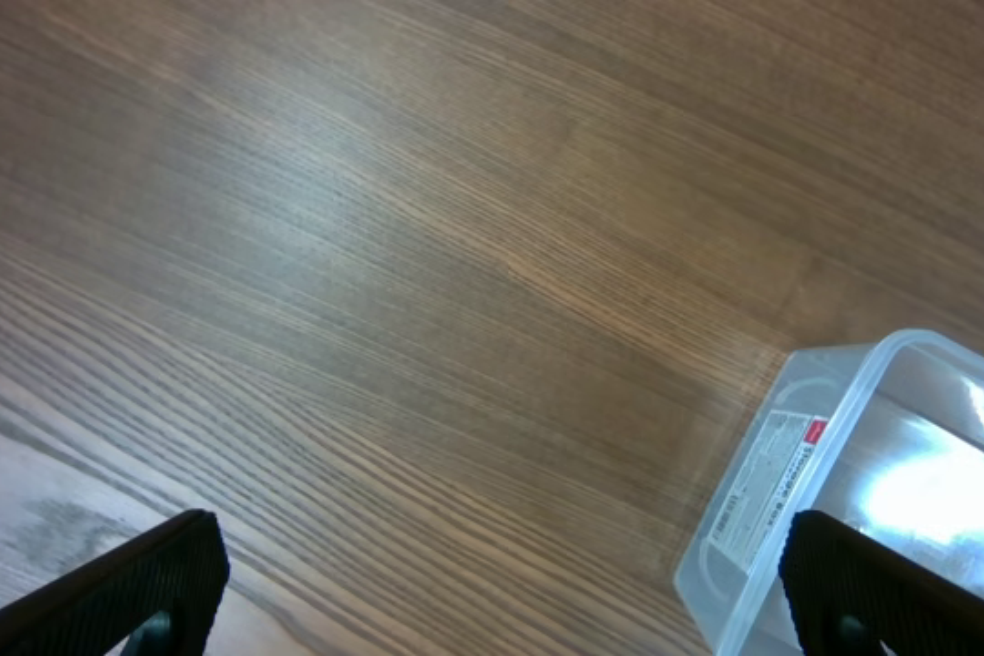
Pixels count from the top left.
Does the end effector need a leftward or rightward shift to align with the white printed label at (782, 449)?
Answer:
Right.
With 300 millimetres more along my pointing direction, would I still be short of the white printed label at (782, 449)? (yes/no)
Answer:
No.
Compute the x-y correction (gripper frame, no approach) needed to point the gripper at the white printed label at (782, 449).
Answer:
139 millimetres right / 113 millimetres down.
